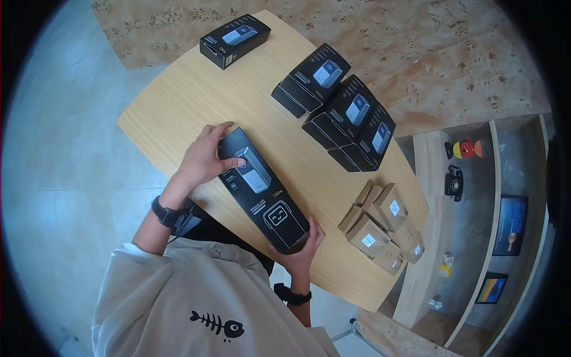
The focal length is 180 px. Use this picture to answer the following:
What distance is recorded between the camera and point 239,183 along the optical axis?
37.2cm

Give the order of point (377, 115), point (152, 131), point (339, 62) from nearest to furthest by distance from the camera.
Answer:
point (152, 131) < point (339, 62) < point (377, 115)

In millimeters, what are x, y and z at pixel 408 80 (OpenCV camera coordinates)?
(949, -756, 964)

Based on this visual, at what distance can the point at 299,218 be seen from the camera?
41.7 centimetres

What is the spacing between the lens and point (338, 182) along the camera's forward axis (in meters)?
0.525

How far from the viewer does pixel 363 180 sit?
22.24 inches

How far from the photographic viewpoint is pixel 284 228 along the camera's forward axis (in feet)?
1.327

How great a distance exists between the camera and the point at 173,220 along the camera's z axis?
0.300 m

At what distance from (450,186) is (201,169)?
1353 mm

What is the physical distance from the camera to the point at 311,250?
1.367ft

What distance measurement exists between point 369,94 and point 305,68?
0.652 ft

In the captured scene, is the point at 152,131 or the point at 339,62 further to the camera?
the point at 339,62

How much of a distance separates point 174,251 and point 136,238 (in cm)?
14.1

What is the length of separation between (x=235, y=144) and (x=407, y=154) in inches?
51.29

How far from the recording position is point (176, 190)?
0.275 m

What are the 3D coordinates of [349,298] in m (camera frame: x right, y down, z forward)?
(0.265, 0.453, 0.571)

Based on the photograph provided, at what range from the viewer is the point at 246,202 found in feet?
1.233

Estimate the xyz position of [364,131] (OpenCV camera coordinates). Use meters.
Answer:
(0.207, -0.125, 0.408)

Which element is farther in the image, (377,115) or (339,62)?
(377,115)

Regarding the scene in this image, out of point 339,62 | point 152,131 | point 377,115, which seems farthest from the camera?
point 377,115

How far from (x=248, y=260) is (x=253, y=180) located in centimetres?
26.3

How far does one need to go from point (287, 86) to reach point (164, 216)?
371 mm
